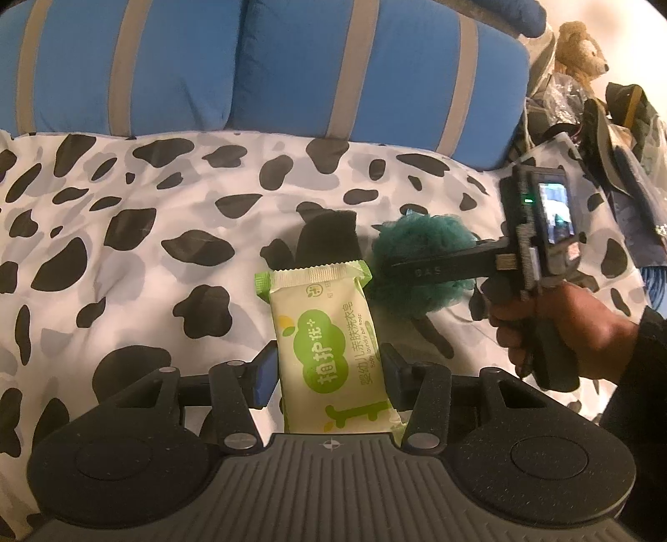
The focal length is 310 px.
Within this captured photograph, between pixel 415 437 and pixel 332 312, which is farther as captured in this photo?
pixel 332 312

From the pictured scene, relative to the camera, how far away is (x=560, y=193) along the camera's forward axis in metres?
0.191

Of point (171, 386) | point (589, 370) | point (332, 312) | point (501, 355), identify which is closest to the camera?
point (171, 386)

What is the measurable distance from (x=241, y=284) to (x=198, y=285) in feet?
0.146

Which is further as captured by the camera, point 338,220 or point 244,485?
point 338,220

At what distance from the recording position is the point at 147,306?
0.260 meters

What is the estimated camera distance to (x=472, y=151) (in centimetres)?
56.9

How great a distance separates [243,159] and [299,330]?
373 millimetres

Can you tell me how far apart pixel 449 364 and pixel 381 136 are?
0.420m

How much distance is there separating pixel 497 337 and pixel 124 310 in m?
0.345

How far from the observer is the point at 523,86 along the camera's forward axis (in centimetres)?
48.8

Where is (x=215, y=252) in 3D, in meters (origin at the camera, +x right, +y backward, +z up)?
(-0.128, -0.326, 0.029)

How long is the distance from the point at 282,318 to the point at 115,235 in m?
0.275

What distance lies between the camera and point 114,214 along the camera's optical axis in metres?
0.313

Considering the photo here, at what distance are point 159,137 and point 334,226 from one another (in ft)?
1.179

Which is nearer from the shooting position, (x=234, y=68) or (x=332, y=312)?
(x=332, y=312)

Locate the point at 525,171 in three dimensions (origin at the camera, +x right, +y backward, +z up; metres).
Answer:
(0.141, -0.183, 0.077)

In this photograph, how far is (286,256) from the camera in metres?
0.348

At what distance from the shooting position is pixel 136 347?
23.1 cm

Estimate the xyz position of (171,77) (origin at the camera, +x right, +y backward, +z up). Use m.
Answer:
(-0.254, -0.371, 0.320)

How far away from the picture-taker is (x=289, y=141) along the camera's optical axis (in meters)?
0.489

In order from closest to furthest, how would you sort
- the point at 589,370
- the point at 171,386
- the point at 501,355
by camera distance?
the point at 171,386
the point at 589,370
the point at 501,355

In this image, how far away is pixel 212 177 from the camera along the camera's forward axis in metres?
0.385
